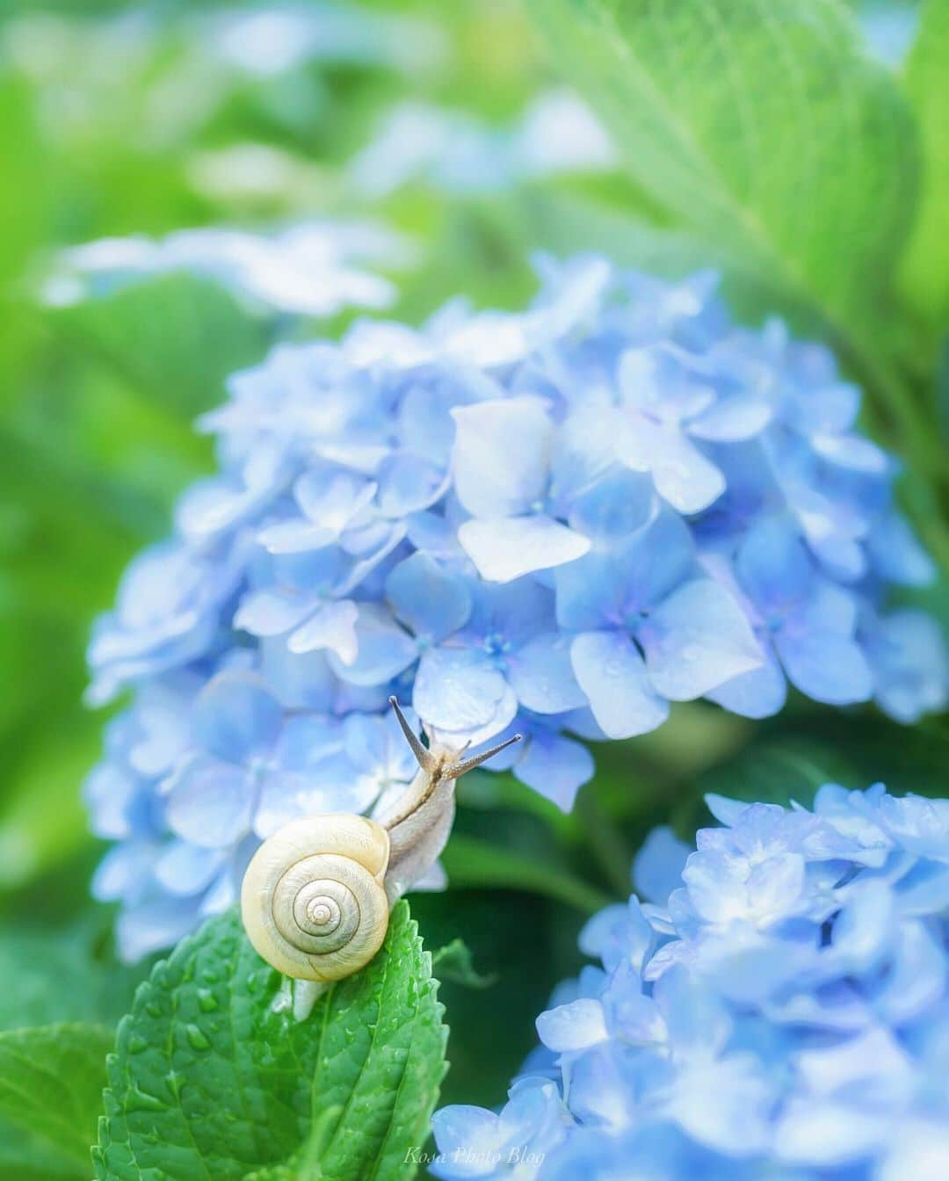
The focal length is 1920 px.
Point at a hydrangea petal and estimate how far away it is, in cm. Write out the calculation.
Pixel: (519, 546)
Edge pixels: (464, 547), (589, 543)
Apparent span = sqrt((589 - 464)**2 + (547 - 543)**2) = 125 px
Real span ~ 1.6 cm
Depth = focal length * real span / apparent span = 1920 * 1.6 / 125 = 24.6 cm
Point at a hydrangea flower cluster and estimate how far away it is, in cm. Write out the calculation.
Pixel: (244, 267)
Edge pixels: (57, 267), (408, 260)
Apparent span = sqrt((408 - 57)**2 + (267 - 260)**2) = 351 px
Real span ~ 6.1 cm
Depth = focal length * real span / apparent span = 1920 * 6.1 / 351 = 33.4 cm
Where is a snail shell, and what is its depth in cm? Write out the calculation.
Pixel: (319, 896)
Edge pixels: (291, 975), (347, 814)
Apparent span = sqrt((347 - 291)**2 + (975 - 814)**2) = 170 px
Real span ~ 2.1 cm
Depth = focal length * real span / apparent span = 1920 * 2.1 / 170 = 23.7 cm
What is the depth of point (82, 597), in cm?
40.7
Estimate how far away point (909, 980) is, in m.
0.20
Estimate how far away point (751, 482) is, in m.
0.27
